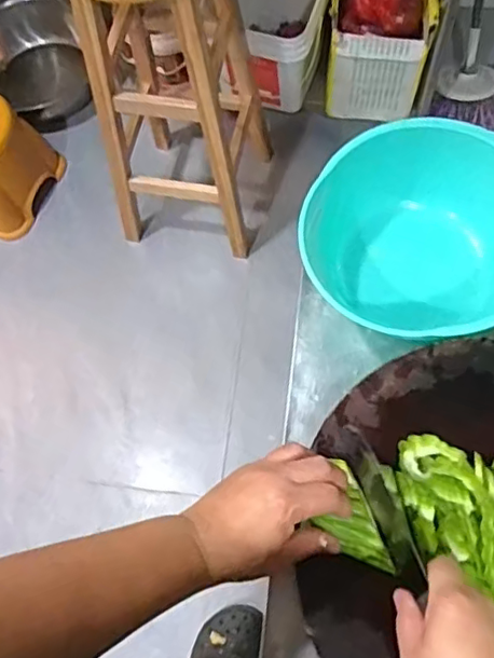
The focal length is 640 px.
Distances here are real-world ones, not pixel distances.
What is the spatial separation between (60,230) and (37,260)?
0.09m

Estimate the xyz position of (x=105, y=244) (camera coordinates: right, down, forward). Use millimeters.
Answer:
(-334, -199, 1497)

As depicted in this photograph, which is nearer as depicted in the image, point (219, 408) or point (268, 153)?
point (219, 408)

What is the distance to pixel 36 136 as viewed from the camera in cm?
147.8

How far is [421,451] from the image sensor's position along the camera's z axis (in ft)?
1.75

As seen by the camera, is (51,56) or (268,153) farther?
(51,56)

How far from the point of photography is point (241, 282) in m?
1.43

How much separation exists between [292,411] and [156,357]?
2.667ft

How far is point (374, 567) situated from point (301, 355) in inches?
8.22

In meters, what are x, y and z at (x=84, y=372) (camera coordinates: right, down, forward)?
(-0.353, 0.095, 1.385)

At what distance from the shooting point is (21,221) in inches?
59.19

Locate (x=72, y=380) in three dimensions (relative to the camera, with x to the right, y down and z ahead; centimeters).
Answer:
(-37.8, 11.1, 138.1)

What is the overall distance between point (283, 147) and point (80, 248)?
21.98 inches

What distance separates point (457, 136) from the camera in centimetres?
57.7

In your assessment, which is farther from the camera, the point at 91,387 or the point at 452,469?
the point at 91,387

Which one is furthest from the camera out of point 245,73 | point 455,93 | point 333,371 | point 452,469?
point 455,93

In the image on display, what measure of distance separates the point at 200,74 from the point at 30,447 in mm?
823

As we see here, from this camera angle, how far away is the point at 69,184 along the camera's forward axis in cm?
155.5

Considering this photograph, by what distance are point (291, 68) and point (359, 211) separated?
2.702 feet

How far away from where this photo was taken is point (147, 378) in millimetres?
1360

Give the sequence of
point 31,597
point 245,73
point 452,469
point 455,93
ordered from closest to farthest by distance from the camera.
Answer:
point 31,597, point 452,469, point 245,73, point 455,93

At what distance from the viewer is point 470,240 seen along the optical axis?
0.62 m

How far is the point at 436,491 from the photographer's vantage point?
1.644ft
